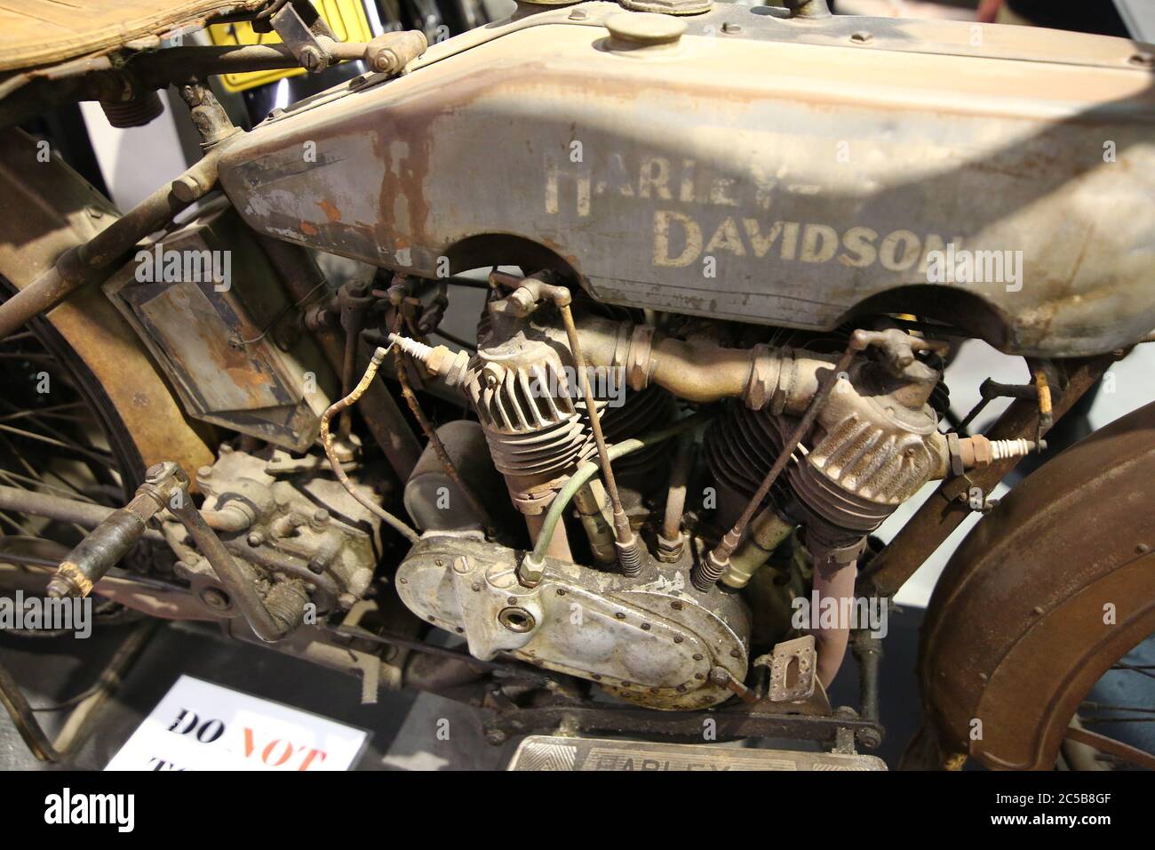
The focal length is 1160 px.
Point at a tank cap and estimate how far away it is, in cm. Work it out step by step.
Location: (645, 29)
Endpoints: (605, 27), (685, 30)
Apparent size = sqrt((685 - 605)^2 + (30 - 27)^2) = 80 px
Actual size ≈ 5.6 cm
Distance from the camera = focal length * actual size / apparent size = 1160 * 5.6 / 80 = 81.2 cm
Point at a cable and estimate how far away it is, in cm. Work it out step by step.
Location: (338, 461)
Endpoints: (374, 350), (411, 542)
Apparent size = sqrt((411 - 374)^2 + (542 - 350)^2) = 196 px
Actual size ≈ 16.0 cm
Distance from the camera = focal length * actual size / apparent size = 1160 * 16.0 / 196 = 94.7 cm
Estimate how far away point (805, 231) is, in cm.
79.5
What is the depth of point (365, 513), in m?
1.092
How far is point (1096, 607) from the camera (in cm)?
94.0
